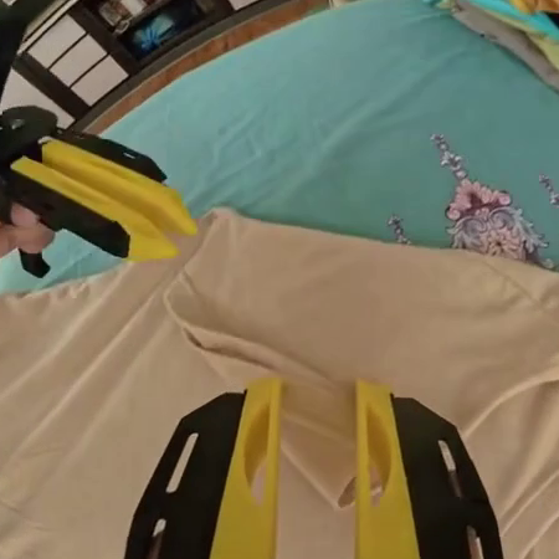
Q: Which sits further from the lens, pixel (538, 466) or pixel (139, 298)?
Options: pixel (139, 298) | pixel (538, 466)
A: pixel (139, 298)
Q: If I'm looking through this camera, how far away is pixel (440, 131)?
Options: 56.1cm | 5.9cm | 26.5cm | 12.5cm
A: 26.5cm
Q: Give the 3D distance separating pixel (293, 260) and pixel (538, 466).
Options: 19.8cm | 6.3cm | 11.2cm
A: 19.8cm
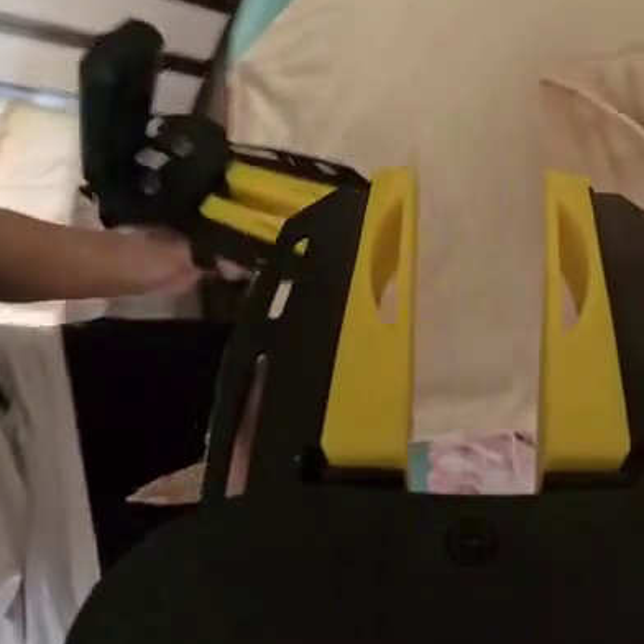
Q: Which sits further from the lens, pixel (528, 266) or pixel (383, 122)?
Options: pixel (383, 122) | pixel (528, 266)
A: pixel (383, 122)
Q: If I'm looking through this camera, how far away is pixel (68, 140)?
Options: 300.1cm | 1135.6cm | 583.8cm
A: 300.1cm
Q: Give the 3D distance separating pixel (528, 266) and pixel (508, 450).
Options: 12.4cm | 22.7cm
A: 12.4cm
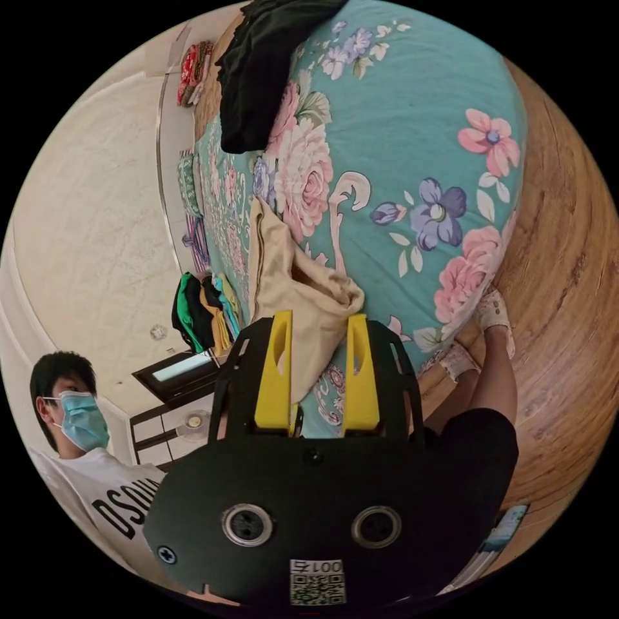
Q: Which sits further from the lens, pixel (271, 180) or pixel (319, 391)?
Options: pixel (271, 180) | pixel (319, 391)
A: pixel (319, 391)
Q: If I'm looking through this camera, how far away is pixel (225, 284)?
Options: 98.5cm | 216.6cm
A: 98.5cm
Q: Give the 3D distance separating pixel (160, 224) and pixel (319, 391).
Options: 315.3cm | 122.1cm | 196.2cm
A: 196.2cm
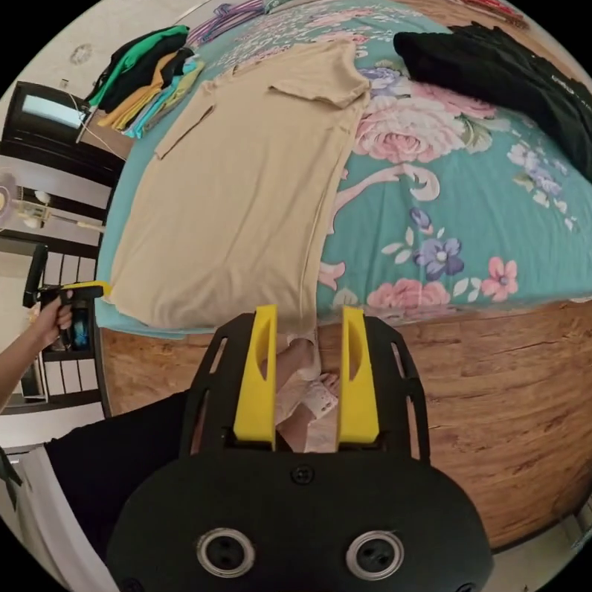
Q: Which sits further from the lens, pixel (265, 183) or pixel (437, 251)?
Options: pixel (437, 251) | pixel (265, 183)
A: pixel (265, 183)
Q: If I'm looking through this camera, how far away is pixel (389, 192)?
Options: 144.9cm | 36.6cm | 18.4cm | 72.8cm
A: 18.4cm
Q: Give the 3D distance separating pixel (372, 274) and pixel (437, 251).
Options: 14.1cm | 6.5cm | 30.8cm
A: 6.5cm
